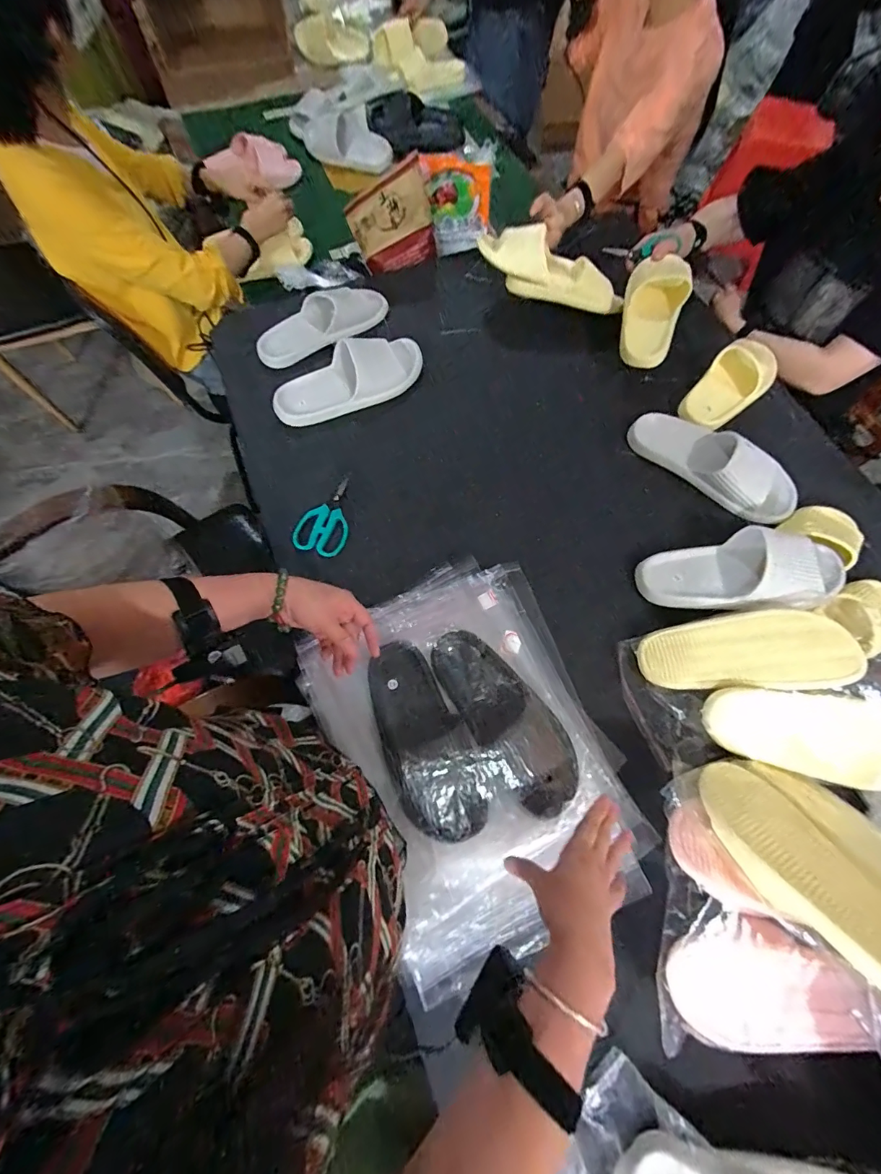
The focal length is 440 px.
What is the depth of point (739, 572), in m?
0.625
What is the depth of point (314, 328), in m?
0.821
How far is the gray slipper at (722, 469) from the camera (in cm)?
72.9
